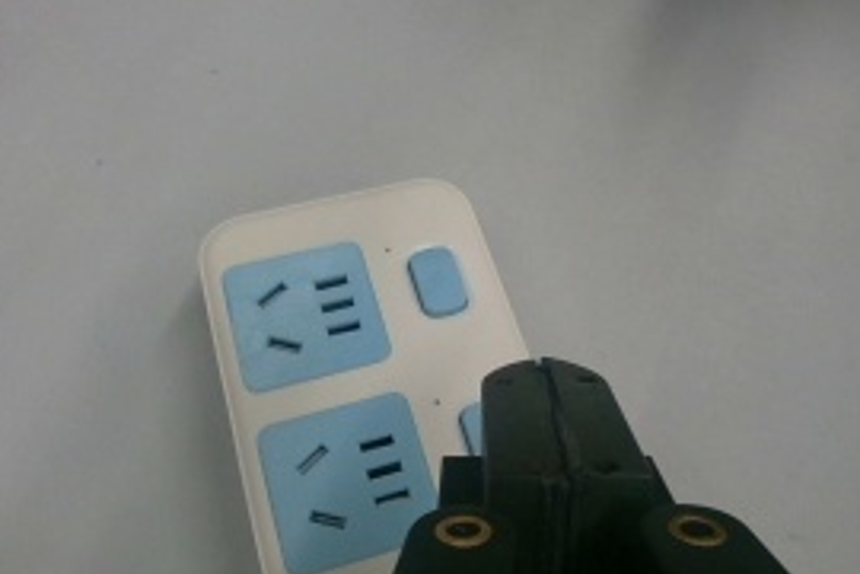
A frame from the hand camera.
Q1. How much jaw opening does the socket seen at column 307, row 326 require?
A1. The true width of the socket seen at column 307, row 326 is 3.3 centimeters.

